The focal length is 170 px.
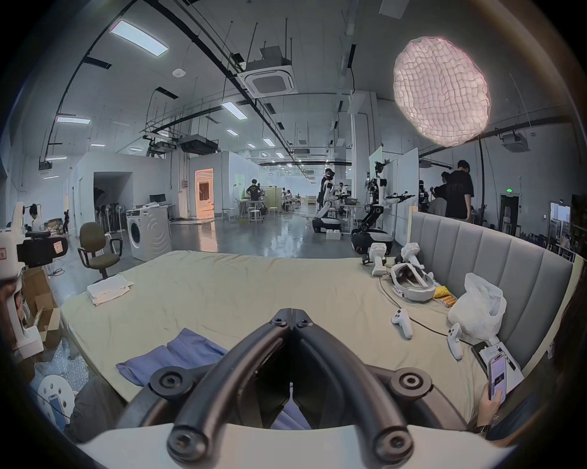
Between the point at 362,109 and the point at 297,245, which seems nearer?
the point at 297,245

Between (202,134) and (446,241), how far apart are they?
331.03 inches

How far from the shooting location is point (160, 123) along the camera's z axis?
517.8cm

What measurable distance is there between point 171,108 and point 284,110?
4999 millimetres

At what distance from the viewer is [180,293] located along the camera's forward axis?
26.64 inches

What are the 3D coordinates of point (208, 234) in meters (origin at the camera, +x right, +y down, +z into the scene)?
(-2.200, -0.004, 4.179)

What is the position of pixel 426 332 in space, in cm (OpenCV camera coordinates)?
(46.2, 34.0, 42.2)

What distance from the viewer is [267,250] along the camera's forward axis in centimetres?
296.4

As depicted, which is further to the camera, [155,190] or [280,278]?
[155,190]

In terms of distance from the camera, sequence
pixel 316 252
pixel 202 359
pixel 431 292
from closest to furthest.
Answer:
pixel 202 359, pixel 431 292, pixel 316 252

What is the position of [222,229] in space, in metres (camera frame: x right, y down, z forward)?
(-2.066, -0.156, 4.798)

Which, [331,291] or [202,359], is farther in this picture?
[331,291]

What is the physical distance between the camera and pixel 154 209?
7.007 ft

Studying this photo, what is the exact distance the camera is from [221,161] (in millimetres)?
6593

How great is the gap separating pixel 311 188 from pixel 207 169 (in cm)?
471.8

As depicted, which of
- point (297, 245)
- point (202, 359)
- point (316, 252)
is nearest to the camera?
point (202, 359)

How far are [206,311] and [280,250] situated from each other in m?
2.381

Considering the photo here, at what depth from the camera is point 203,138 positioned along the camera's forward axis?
18.588ft

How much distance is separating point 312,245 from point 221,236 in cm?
228.1

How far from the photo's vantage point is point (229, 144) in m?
7.101

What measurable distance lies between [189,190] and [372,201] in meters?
7.619

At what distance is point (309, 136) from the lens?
756.4 cm

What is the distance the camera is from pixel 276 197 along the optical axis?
278.63 inches
